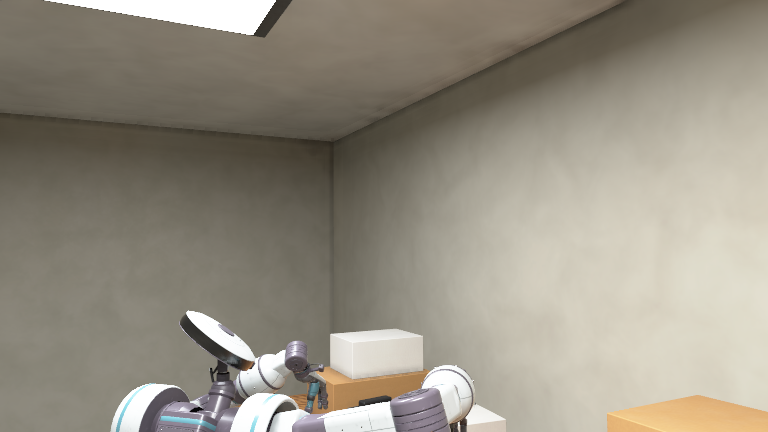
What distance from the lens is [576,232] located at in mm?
2426

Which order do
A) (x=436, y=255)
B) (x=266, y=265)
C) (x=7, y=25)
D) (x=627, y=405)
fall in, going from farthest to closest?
(x=266, y=265), (x=436, y=255), (x=7, y=25), (x=627, y=405)

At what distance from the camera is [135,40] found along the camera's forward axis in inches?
102.58

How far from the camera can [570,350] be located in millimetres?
2443

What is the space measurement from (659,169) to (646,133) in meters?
0.15

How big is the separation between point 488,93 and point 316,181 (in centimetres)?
233.8

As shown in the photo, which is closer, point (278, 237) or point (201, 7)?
point (201, 7)

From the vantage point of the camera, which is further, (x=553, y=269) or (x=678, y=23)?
(x=553, y=269)

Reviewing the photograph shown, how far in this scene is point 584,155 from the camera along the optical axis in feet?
7.86

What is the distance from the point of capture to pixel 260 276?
15.465ft

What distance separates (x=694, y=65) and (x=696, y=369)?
1075 millimetres

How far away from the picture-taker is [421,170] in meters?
3.64

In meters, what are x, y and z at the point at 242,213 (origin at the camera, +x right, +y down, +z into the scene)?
(-1.208, -0.021, 4.675)

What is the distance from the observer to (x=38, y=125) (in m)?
4.04

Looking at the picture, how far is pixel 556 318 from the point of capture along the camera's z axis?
2.52m

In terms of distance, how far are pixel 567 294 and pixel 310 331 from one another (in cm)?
291.8

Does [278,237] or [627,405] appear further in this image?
[278,237]

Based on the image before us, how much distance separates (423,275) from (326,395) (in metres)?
1.58

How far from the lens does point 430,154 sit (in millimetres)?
3545

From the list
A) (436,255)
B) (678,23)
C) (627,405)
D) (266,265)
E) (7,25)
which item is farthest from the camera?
(266,265)

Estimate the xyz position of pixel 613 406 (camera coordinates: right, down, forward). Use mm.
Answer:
(935, 776, 2230)

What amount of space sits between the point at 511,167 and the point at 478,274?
2.086ft

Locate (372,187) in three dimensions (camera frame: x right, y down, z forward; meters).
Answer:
(-0.091, -0.225, 4.315)
